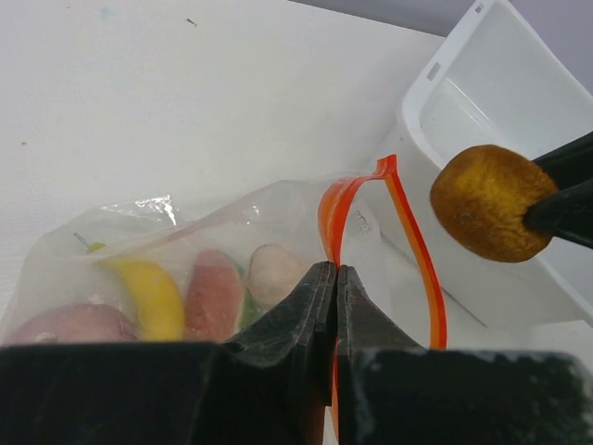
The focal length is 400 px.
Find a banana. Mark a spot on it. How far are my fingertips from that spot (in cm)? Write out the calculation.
Where the fingertips would meet: pixel (337, 272), depth ~ 14.9 cm
Banana: pixel (151, 296), depth ~ 26.4 cm
Ahead = object depth - fingertip depth = 26.4 - 14.9 = 11.5 cm
Right of the fingertips ~ -12.7 cm
Down from the fingertips ~ 2.9 cm
Straight-line distance = sqrt(ahead**2 + right**2 + down**2) = sqrt(11.5**2 + (-12.7)**2 + 2.9**2) = 17.4 cm
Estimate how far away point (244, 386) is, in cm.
4.3
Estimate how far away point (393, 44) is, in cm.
64.7
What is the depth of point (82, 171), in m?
0.323
